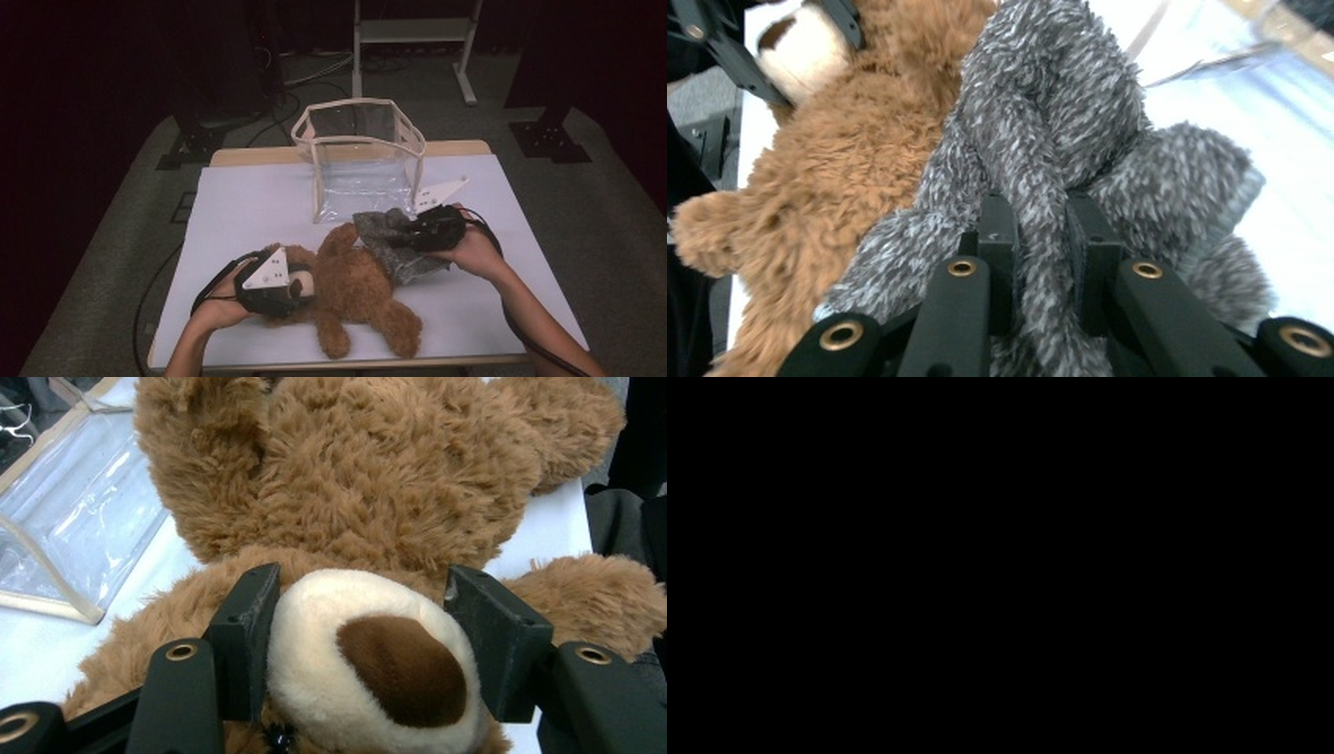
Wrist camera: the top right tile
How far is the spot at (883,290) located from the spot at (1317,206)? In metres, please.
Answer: 0.288 m.
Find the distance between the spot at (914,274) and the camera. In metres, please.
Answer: 0.084 m.
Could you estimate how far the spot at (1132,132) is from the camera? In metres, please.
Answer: 0.097 m.
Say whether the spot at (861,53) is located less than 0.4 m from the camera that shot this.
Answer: Yep.
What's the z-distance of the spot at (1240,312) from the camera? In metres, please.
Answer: 0.085 m.
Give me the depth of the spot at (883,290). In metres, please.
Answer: 0.081 m.
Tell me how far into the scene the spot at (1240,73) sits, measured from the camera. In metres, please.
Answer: 0.309 m.
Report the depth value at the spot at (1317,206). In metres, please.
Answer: 0.232 m.
